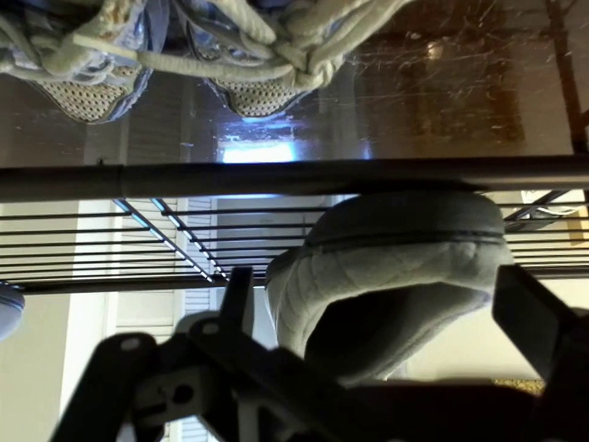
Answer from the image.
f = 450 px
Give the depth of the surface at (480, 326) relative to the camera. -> It's about 120.6 cm away.
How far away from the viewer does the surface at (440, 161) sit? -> I'd say 18.2 cm.
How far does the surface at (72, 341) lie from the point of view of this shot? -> I'd say 120.1 cm.
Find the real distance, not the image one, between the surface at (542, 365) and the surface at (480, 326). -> ~118.0 cm
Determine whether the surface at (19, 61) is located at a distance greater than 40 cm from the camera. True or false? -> false
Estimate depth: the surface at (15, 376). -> 113.0 cm.
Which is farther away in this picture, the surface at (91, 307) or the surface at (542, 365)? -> Probably the surface at (91, 307).
